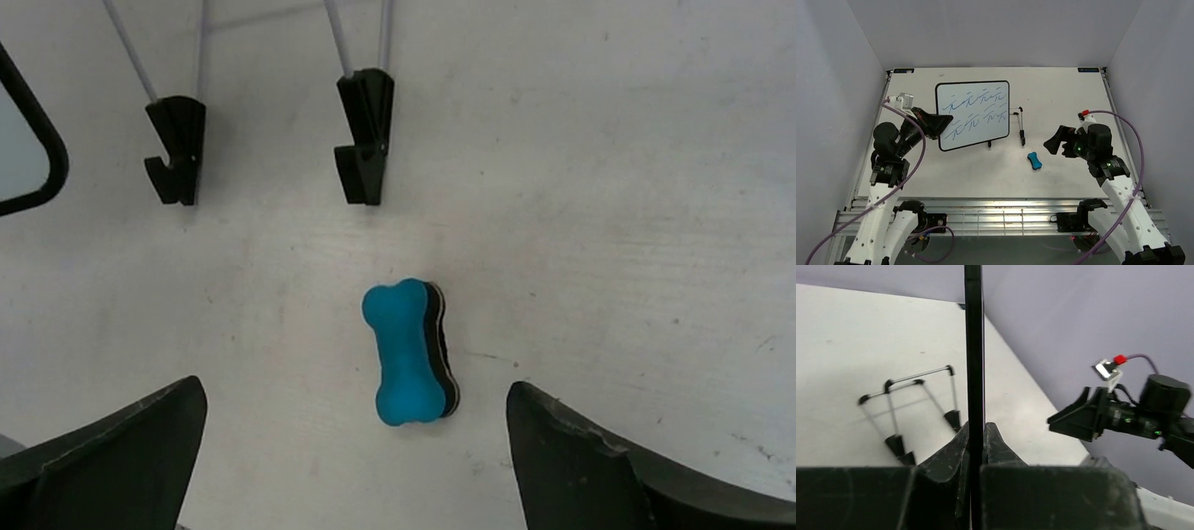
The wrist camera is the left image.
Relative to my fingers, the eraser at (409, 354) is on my right.
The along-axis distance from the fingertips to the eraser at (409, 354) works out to 85 millimetres.
